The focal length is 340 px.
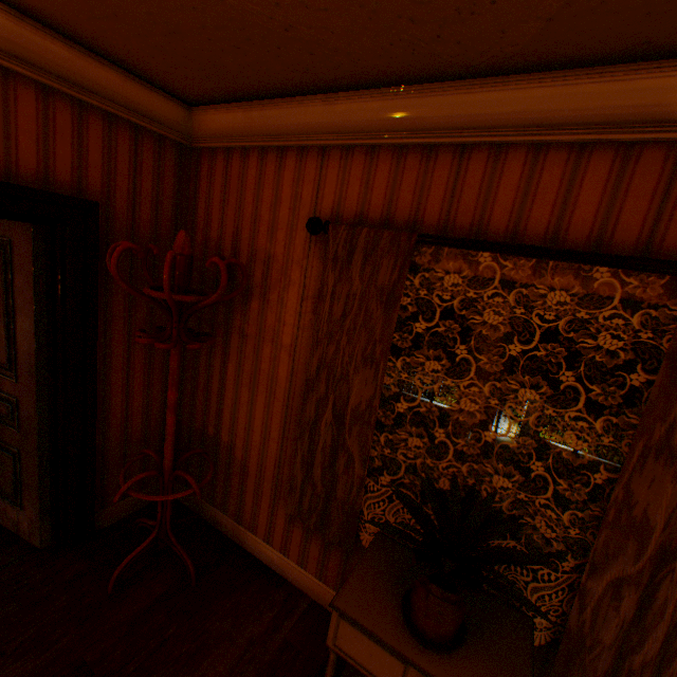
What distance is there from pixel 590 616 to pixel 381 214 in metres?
2.11

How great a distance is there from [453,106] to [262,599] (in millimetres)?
3159

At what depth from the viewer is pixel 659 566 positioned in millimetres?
1341

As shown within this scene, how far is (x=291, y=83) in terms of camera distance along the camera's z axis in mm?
1798

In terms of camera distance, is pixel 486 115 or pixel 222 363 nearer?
pixel 486 115

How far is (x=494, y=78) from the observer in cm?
143

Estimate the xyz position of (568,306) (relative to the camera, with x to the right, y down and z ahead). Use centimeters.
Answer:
(105, -15, 154)

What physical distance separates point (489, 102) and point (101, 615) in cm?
352

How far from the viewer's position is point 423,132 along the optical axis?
1.67m

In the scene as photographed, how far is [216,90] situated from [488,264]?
189 centimetres

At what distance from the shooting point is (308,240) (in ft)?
6.96

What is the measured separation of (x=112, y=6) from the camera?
1421mm

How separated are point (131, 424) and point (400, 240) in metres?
2.47

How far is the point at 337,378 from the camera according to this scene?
1.98 metres

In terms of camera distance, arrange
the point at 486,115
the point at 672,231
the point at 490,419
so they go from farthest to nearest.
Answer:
the point at 490,419
the point at 486,115
the point at 672,231

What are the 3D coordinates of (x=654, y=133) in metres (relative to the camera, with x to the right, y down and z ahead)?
(1.18, -0.76, 1.26)

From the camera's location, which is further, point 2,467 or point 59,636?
point 2,467

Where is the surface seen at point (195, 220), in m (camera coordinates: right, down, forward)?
(-1.11, -0.91, 2.62)

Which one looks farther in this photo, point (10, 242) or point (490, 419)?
point (10, 242)

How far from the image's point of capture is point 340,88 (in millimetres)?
1767

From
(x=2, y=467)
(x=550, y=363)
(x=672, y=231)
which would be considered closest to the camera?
(x=672, y=231)

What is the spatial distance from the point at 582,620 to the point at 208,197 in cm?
323

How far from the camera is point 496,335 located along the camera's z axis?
1705 mm
